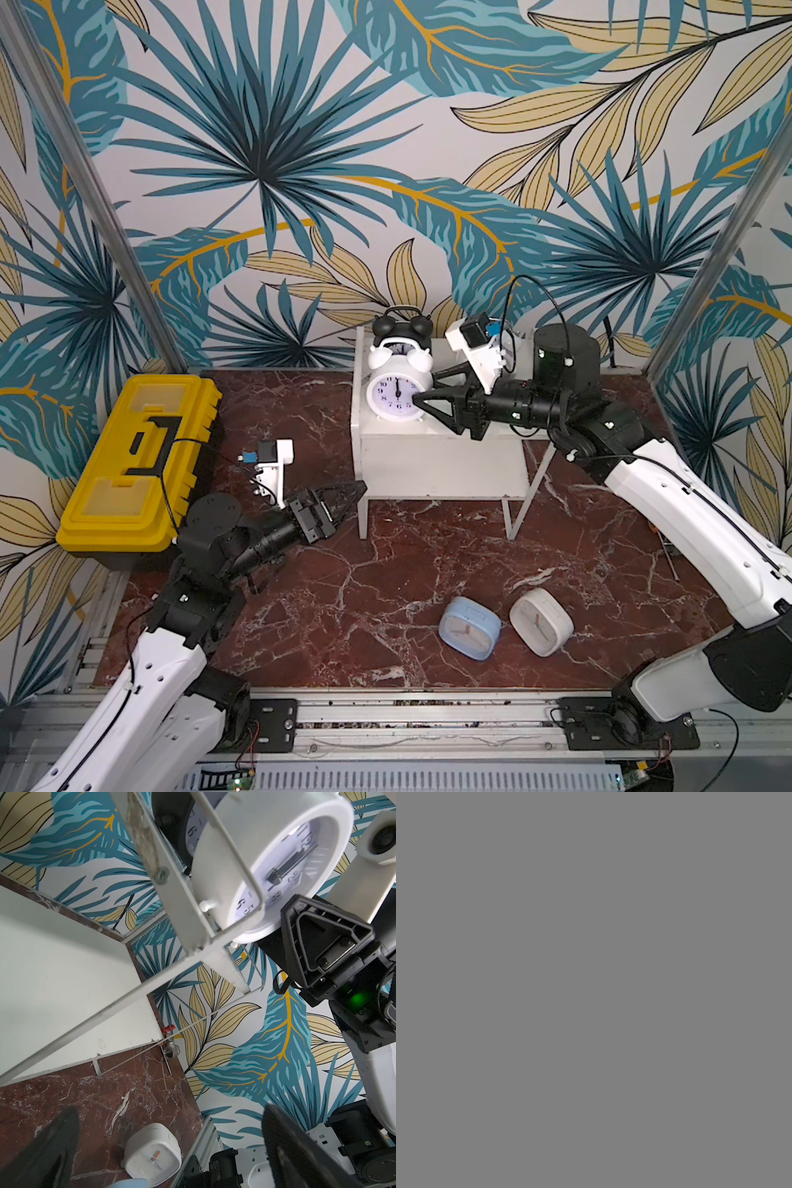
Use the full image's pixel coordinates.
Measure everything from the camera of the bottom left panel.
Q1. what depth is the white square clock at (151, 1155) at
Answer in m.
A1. Around 0.39 m

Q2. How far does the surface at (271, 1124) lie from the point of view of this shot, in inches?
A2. Around 4 in

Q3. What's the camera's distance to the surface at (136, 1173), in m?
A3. Around 0.39 m

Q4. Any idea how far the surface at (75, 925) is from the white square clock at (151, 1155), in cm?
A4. Around 39 cm

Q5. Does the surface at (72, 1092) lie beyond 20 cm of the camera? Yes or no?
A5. Yes

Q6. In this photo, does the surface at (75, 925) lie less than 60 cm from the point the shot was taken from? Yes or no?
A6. Yes

